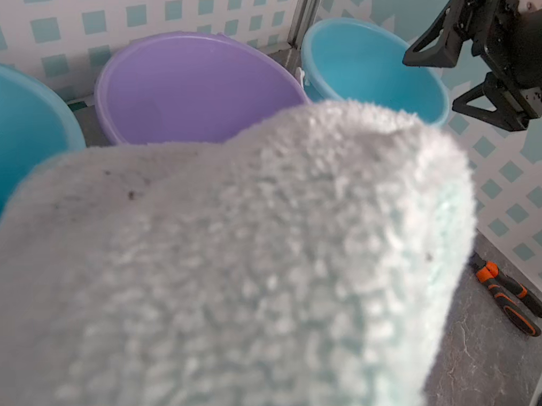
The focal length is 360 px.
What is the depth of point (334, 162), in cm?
5.1
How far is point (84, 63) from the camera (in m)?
0.534
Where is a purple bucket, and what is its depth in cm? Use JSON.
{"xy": [187, 86], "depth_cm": 44.3}
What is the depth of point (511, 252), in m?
0.701
